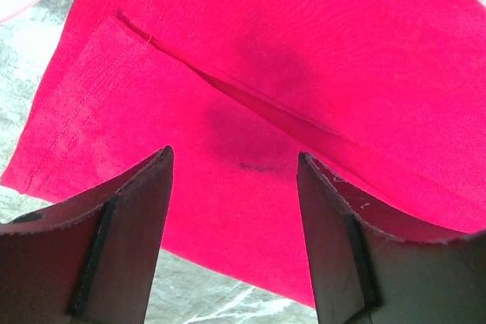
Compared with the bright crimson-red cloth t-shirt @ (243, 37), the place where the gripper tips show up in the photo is lower.
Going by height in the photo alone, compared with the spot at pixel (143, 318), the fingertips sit higher.
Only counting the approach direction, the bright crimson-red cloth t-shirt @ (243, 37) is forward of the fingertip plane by 6.5 cm.
